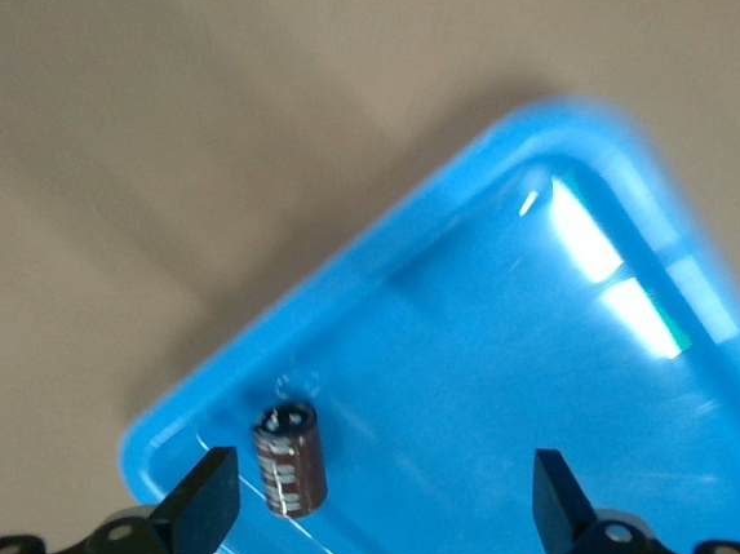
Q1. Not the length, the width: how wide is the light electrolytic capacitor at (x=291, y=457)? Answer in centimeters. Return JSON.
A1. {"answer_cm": 2.7}

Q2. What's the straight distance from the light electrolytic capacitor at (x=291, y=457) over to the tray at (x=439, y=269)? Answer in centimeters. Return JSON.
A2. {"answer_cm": 10.0}

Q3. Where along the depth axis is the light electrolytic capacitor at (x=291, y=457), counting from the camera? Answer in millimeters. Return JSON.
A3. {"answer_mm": 207}

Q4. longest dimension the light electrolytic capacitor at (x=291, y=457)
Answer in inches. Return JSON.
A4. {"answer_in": 2.0}

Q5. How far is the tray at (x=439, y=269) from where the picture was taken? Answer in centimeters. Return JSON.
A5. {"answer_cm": 21.4}

